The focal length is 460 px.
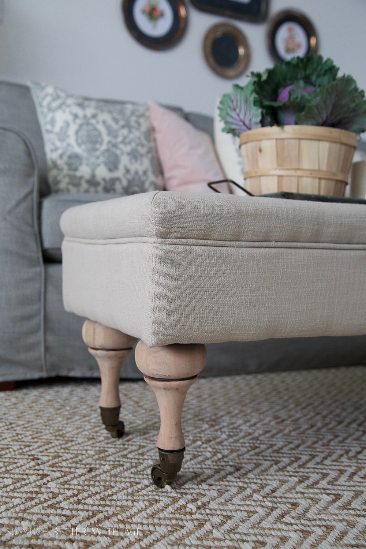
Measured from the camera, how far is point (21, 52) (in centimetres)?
203

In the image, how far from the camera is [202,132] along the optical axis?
1.79m

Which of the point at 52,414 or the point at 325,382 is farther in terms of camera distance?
the point at 325,382

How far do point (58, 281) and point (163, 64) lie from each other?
5.12 feet

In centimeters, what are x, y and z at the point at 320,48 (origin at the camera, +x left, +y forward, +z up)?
(-83, 279, 136)

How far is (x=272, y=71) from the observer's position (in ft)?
2.87

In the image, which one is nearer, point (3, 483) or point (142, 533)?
point (142, 533)

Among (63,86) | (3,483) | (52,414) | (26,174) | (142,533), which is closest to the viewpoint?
(142,533)

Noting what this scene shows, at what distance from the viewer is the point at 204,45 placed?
2.44 metres

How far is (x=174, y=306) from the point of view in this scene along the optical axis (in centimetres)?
58

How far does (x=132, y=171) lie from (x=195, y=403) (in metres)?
0.81

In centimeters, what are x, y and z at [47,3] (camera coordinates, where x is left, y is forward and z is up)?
(61, 208, 122)

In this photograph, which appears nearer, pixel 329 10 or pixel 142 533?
pixel 142 533

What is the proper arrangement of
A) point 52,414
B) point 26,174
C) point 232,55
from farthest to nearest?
point 232,55
point 26,174
point 52,414

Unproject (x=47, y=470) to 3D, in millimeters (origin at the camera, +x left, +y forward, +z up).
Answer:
(223, 758, -321)

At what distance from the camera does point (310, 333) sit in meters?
0.69

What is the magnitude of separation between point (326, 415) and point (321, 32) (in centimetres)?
252

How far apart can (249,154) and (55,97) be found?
3.23 feet

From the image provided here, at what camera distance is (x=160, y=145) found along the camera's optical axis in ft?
5.51

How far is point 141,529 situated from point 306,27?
2.89 m

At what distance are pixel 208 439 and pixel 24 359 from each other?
1.90 feet

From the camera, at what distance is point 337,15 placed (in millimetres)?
2830

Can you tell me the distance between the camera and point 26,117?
5.33 feet
